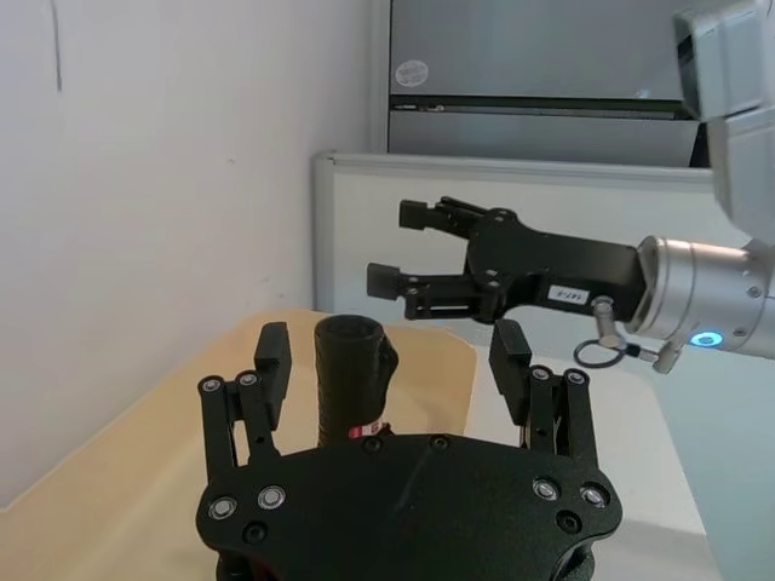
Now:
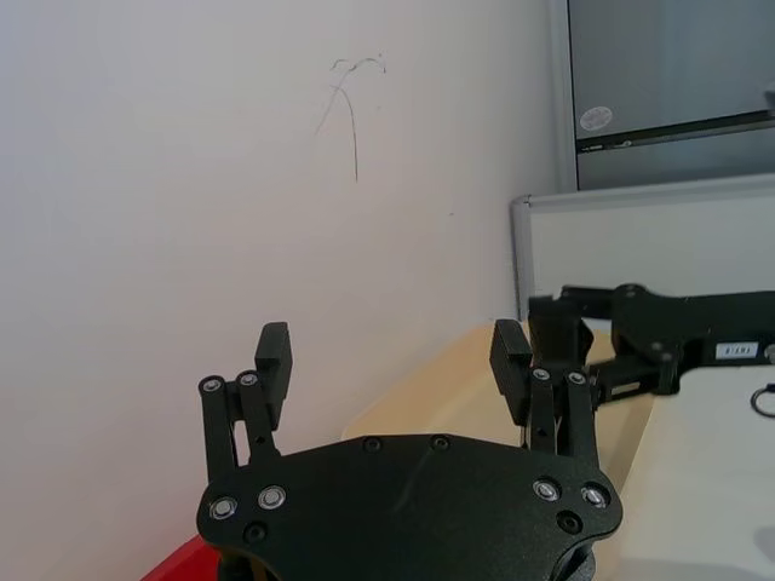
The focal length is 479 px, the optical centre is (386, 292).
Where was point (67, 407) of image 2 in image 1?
out of view
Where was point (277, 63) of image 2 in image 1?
out of view
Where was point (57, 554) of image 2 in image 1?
out of view
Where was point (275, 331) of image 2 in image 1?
on the gripper
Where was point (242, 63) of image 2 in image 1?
out of view
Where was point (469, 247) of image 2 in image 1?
[257, 201]
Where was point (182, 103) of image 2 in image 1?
out of view
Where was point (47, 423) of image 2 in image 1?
out of view
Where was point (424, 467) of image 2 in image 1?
on the gripper
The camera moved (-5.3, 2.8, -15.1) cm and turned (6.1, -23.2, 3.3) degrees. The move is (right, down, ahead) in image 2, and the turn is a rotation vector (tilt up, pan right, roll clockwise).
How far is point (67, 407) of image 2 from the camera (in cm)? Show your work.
Same point in image 1: out of view, so can't triangulate
Depth ~ 33.3 cm
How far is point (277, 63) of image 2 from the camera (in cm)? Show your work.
Same point in image 1: out of view, so can't triangulate
Depth ~ 47.5 cm
